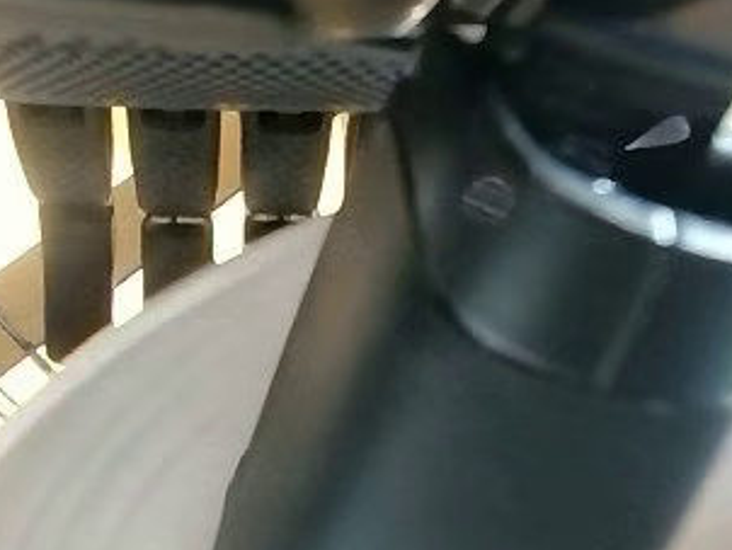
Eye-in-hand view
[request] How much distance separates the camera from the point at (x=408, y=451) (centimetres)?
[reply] Roughly 6.7 cm from the viewpoint.
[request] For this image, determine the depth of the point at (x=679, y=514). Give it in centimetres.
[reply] About 7.1 cm from the camera.
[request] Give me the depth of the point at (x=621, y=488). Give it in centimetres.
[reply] I'd say 6.4 cm.
